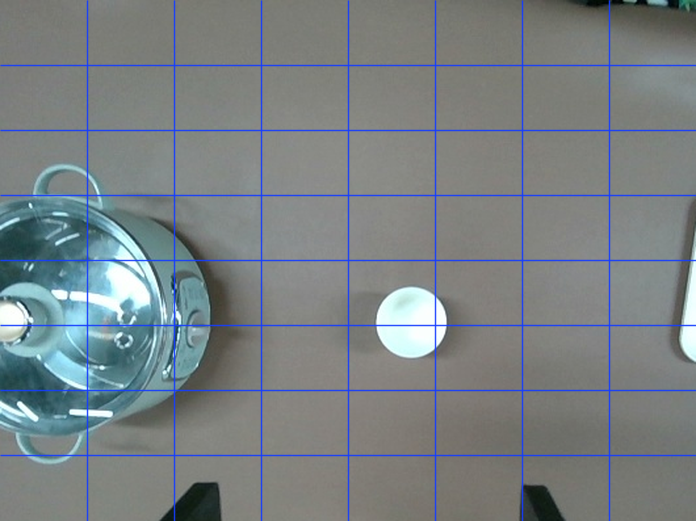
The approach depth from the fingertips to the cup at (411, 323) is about 41.9 cm.
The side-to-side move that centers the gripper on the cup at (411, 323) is 2.0 cm to the right.
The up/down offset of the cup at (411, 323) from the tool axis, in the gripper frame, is 2.3 cm up.
